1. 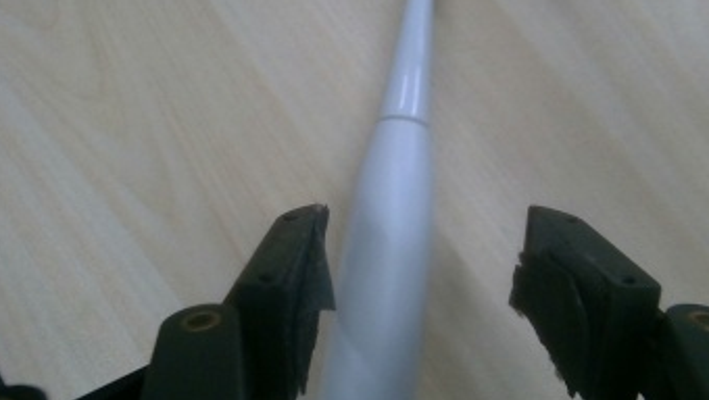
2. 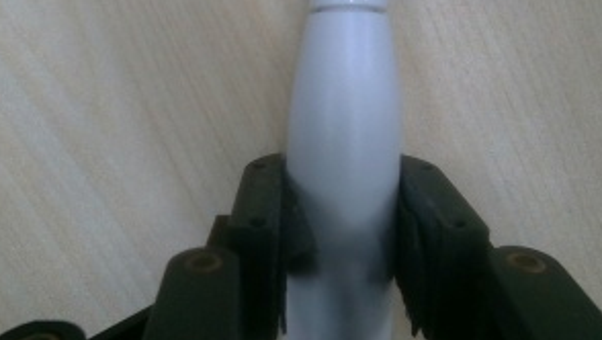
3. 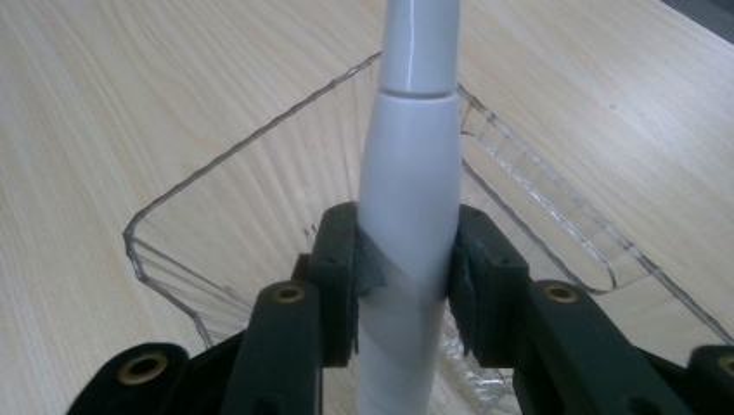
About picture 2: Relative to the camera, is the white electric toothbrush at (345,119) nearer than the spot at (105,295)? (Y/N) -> Y
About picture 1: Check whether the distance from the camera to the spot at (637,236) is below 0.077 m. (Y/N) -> N
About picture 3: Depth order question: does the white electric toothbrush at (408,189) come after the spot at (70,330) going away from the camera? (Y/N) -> N
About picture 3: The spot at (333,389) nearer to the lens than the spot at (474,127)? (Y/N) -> Y
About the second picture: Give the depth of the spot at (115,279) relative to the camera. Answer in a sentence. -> By my estimate, the spot at (115,279) is 0.120 m from the camera.
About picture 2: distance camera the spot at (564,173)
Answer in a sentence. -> Relative to the camera, the spot at (564,173) sits at a depth of 0.112 m.
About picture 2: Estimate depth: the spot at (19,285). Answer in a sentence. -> Along the camera's viewing axis, the spot at (19,285) is 0.121 m out.
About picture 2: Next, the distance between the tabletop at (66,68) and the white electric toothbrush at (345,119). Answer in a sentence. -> In the real scene, the tabletop at (66,68) and the white electric toothbrush at (345,119) are separated by 0.072 m, point to point.
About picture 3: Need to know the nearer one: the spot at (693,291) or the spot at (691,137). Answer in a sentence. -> Looking at the spot at (693,291) and the spot at (691,137), the camera sits closer to the spot at (693,291).
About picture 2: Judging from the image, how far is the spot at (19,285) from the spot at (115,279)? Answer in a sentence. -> distance from the spot at (19,285) to the spot at (115,279) is roughly 0.027 m
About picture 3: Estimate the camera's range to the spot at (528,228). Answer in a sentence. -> The camera sees the spot at (528,228) at a depth of 0.207 m.
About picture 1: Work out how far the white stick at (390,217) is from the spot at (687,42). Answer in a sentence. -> As the crow flies, the white stick at (390,217) to the spot at (687,42) is 0.133 m.
